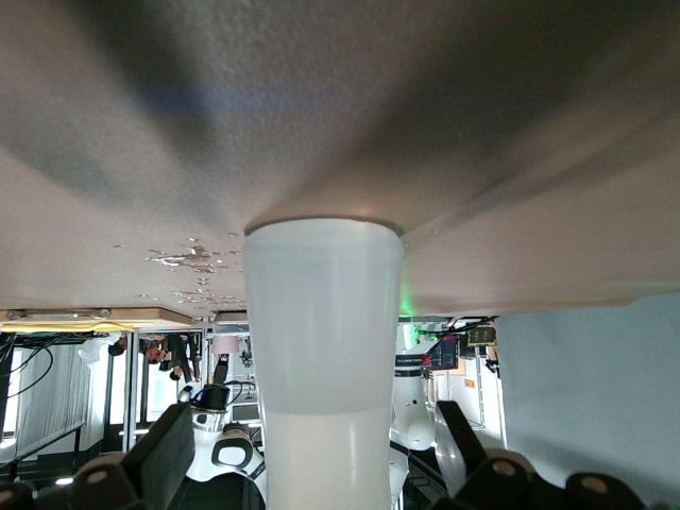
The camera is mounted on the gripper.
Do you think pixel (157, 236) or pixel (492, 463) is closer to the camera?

Pixel (492, 463) is closer.

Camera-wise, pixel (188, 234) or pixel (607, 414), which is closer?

Pixel (188, 234).

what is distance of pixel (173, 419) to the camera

Close to 13.4 cm.

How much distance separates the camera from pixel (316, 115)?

Maybe 8.5 cm.

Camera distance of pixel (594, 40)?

6.5 cm.

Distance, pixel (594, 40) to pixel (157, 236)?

Approximately 16.8 cm.

